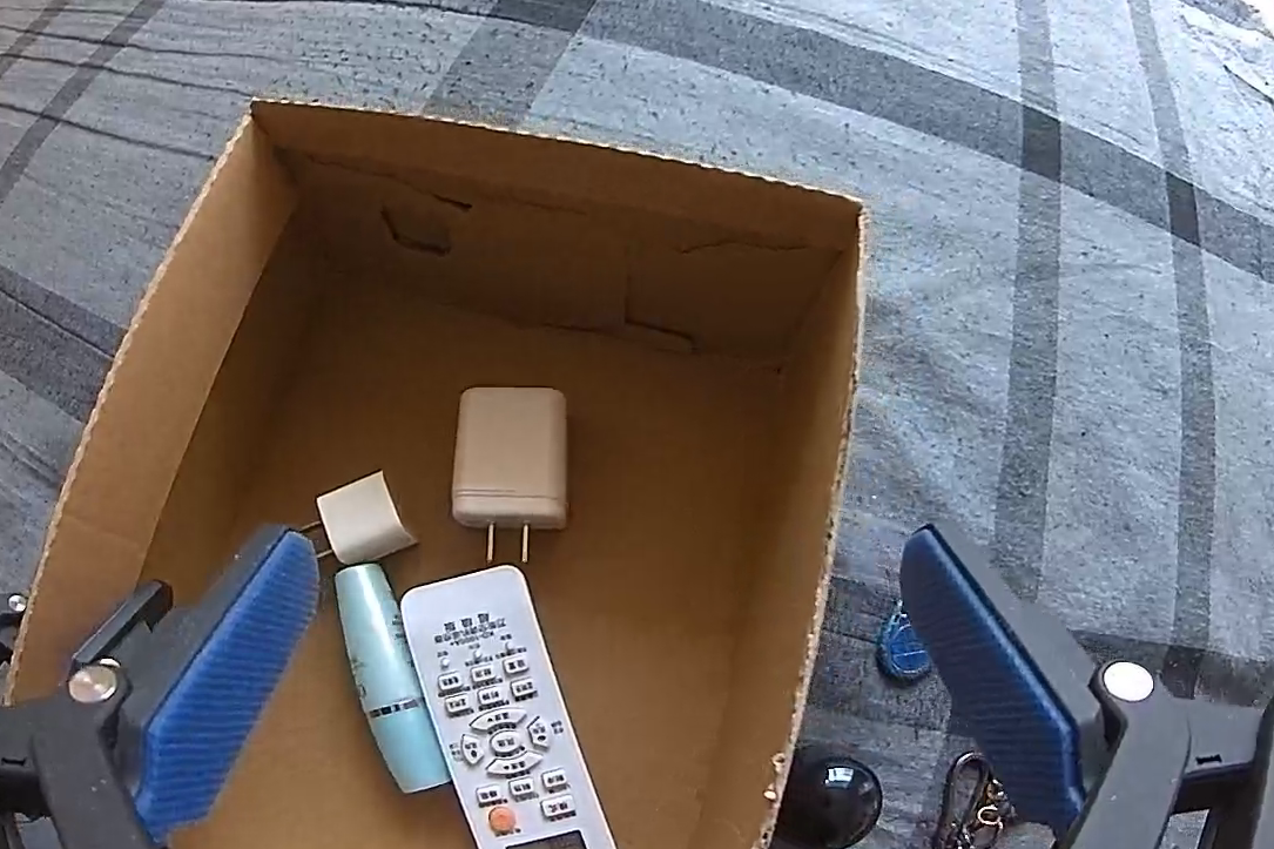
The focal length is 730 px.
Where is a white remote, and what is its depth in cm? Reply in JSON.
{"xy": [509, 727], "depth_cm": 22.2}
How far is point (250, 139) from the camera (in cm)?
23.1
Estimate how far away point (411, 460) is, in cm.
28.6
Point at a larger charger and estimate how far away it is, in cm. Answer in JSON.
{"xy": [509, 458], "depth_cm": 26.1}
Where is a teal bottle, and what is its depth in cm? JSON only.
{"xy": [388, 681], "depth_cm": 22.5}
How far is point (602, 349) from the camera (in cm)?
31.0
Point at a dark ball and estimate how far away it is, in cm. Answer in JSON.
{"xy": [830, 799], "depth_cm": 20.0}
